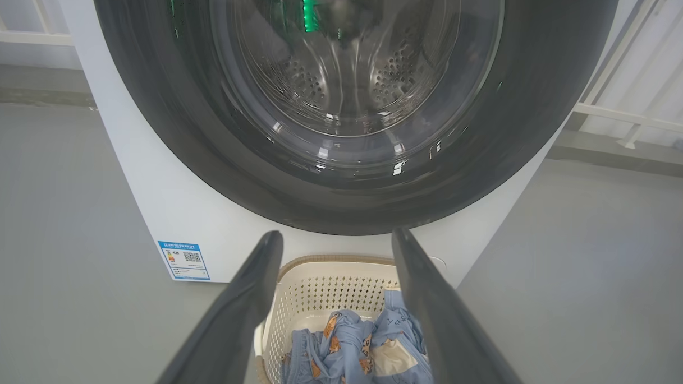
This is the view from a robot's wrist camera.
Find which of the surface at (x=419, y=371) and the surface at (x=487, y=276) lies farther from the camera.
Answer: The surface at (x=487, y=276)
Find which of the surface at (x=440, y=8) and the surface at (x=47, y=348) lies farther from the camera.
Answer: The surface at (x=47, y=348)
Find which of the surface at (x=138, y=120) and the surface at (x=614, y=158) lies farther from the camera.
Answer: The surface at (x=614, y=158)
